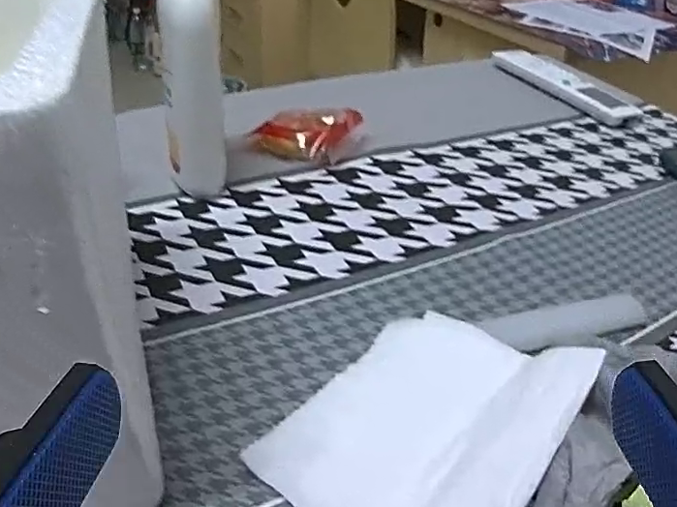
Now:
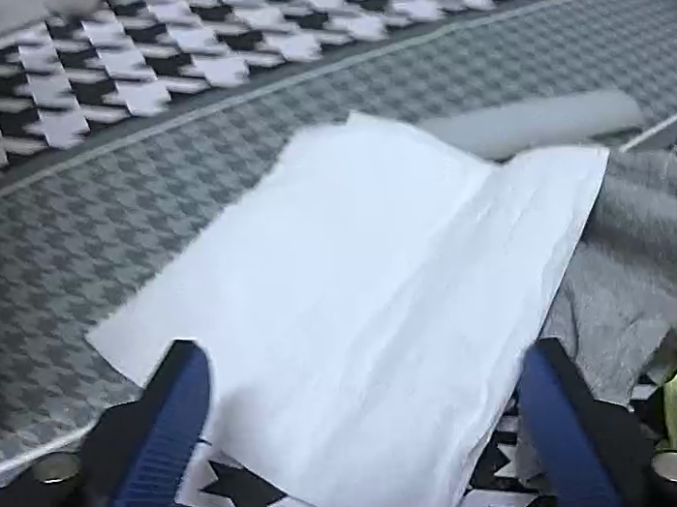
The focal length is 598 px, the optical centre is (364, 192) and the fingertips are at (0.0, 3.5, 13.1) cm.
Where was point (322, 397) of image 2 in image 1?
[401, 504]
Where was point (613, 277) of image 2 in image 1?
[601, 434]
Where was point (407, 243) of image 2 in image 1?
[463, 408]
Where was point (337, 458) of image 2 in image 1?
out of view
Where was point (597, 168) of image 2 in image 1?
[596, 363]
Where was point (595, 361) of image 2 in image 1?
[580, 488]
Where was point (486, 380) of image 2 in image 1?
[509, 498]
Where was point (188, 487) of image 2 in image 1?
out of view
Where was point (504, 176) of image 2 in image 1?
[533, 365]
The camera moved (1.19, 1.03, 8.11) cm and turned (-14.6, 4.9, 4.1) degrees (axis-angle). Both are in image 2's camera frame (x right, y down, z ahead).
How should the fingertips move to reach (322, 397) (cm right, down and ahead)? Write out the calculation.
Same point in image 1: (401, 504)
Lens distortion: too large to triangulate
Estimated depth ≈ 14.0 cm
Right of the camera ≈ -1.0 cm
Down from the camera ≈ 5.0 cm
From the fingertips = (right, down, depth) - fingertips = (-1.0, 5.0, 14.0) - (0.0, 3.5, 13.1) = (-1.0, 1.5, 0.9) cm
Would closing now pinch that exact spot? maybe
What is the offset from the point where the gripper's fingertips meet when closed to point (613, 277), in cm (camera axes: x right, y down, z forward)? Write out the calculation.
Same point in image 1: (601, 434)
Lens distortion: too large to triangulate
Estimated depth ≈ 14.1 cm
Right of the camera ≈ 6.3 cm
Down from the camera ≈ 2.1 cm
From the fingertips = (right, down, depth) - fingertips = (6.3, 2.1, 14.1) - (0.0, 3.5, 13.1) = (6.3, -1.4, 1.0) cm
Would closing now pinch that exact spot? no
